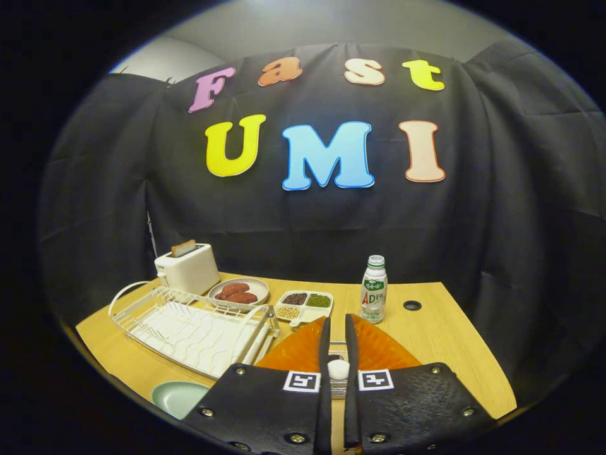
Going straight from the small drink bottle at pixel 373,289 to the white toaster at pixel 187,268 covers 537 millimetres.
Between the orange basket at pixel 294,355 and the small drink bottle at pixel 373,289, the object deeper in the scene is the small drink bottle.
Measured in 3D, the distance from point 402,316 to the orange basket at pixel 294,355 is 487 millimetres.
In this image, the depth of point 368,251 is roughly 753 millimetres.
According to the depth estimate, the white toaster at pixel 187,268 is 563 millimetres from the camera.
